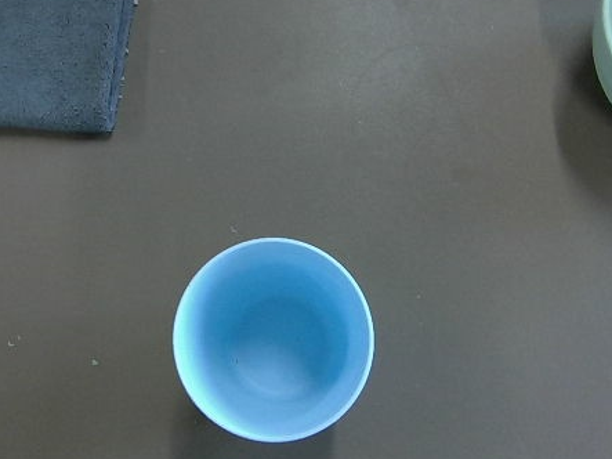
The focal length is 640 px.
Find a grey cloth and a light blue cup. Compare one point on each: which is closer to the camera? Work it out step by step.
Grey cloth: pixel (20, 47), depth: about 37.1 cm
Light blue cup: pixel (275, 333), depth: about 32.3 cm
Depths: 32.3 < 37.1
Closer: light blue cup
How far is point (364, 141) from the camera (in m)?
0.352
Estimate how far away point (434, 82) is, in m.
0.359
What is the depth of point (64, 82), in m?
0.362
